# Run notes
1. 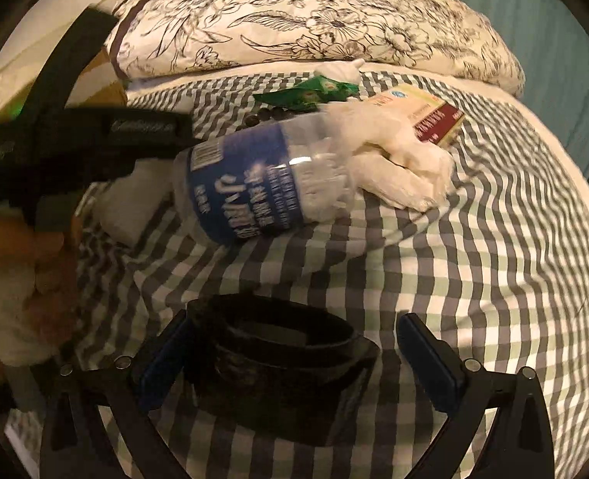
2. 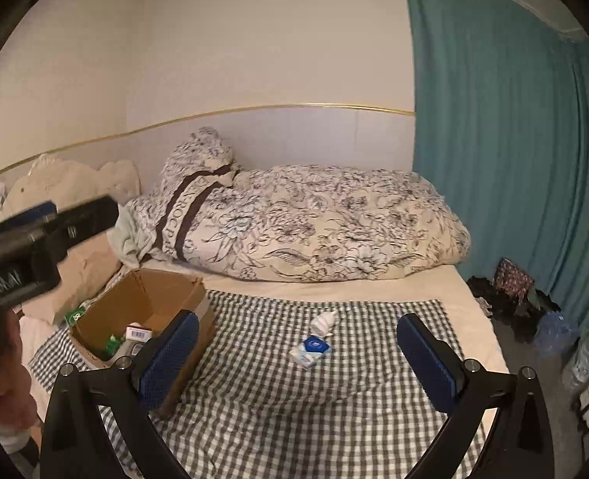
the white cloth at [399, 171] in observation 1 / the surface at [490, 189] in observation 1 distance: 0.08 m
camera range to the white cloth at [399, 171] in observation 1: 0.12 m
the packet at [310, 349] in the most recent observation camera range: 0.46 m
